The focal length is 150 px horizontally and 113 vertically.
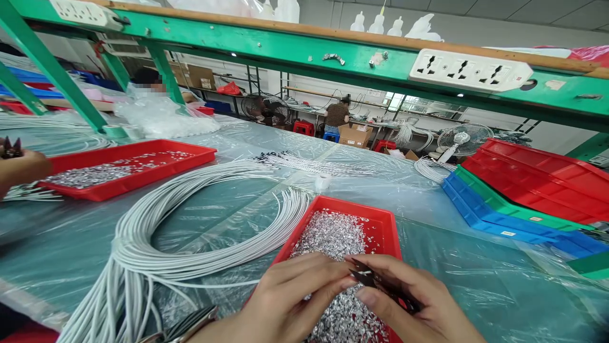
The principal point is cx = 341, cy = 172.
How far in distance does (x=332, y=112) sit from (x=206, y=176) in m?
2.349

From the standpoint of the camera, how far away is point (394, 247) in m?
0.344

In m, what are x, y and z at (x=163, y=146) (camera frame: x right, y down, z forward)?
(-0.780, -0.154, 0.654)

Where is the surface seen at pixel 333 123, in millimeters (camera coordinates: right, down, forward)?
(-120, -1092, 2487)

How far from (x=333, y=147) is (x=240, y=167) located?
2.094ft

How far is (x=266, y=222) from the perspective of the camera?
408 millimetres

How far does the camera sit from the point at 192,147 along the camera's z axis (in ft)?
2.181

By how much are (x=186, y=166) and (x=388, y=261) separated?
756mm

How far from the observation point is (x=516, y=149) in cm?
50.7

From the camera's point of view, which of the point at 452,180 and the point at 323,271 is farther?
the point at 452,180

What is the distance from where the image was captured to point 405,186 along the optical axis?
73.1 cm

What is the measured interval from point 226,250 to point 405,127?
9.321 feet

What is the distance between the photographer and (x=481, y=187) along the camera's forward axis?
55.3 centimetres

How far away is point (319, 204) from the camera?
484 millimetres

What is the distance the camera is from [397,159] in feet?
3.489

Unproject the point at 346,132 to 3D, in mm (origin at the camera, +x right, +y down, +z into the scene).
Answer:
(63, -568, 1592)

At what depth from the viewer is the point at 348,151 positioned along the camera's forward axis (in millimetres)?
1054

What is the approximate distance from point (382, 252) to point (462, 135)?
1689 millimetres

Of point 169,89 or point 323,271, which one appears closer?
point 323,271

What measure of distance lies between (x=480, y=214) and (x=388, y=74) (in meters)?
0.630
